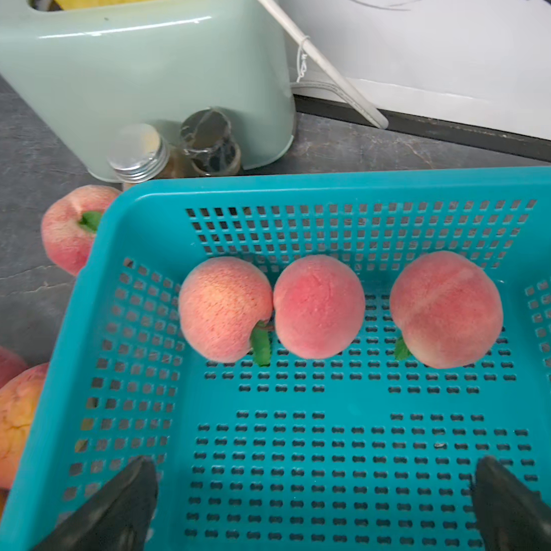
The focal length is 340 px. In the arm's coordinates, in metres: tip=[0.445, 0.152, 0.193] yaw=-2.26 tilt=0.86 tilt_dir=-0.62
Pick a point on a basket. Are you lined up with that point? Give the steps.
Basket: pixel (329, 453)
Where the gripper would land if lowered vertically: (333, 413)
Error right in the picture ≈ -0.003 m
Error up in the picture ≈ -0.026 m
Picture right, in the arm's axes = (cos(yaw), sin(yaw)) = (cos(-2.26), sin(-2.26)) = (-0.636, -0.772)
Picture up, in the arm's axes = (-sin(yaw), cos(yaw)) = (0.772, -0.636)
Move = error right × picture right + error up × picture up = -0.003 × (-0.636, -0.772) + (-0.026) × (0.772, -0.636) = (-0.018, 0.019) m
New position = tip + move = (0.445, 0.152) + (-0.018, 0.019) = (0.427, 0.171) m
Length of the move = √((-0.018)² + 0.019²) = 0.026 m
Lined up (within 0.02 m)? 0.026 ≥ 0.02, so no
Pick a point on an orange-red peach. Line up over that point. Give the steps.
Orange-red peach: pixel (319, 292)
Where the gripper would land if lowered vertically: (333, 413)
Error right in the picture ≈ -0.007 m
Error up in the picture ≈ 0.073 m
Picture right, in the arm's axes = (cos(yaw), sin(yaw)) = (cos(-2.26), sin(-2.26)) = (-0.636, -0.772)
Picture up, in the arm's axes = (-sin(yaw), cos(yaw)) = (0.772, -0.636)
Move = error right × picture right + error up × picture up = -0.007 × (-0.636, -0.772) + 0.073 × (0.772, -0.636) = (0.061, -0.041) m
New position = tip + move = (0.445, 0.152) + (0.061, -0.041) = (0.506, 0.111) m
Length of the move = √(0.061² + (-0.041)²) = 0.073 m
Lined up before moving (within 0.02 m)? 0.073 ≥ 0.02, so no
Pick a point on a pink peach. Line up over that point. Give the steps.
Pink peach: pixel (71, 219)
Where the gripper would land if lowered vertically: (333, 413)
Error right in the picture ≈ -0.216 m
Error up in the picture ≈ 0.136 m
Picture right, in the arm's axes = (cos(yaw), sin(yaw)) = (cos(-2.26), sin(-2.26)) = (-0.636, -0.772)
Picture up, in the arm's axes = (-sin(yaw), cos(yaw)) = (0.772, -0.636)
Move = error right × picture right + error up × picture up = -0.216 × (-0.636, -0.772) + 0.136 × (0.772, -0.636) = (0.242, 0.080) m
New position = tip + move = (0.445, 0.152) + (0.242, 0.080) = (0.687, 0.232) m
Length of the move = √(0.242² + 0.080²) = 0.255 m
Lined up before moving (within 0.02 m)? 0.255 ≥ 0.02, so no
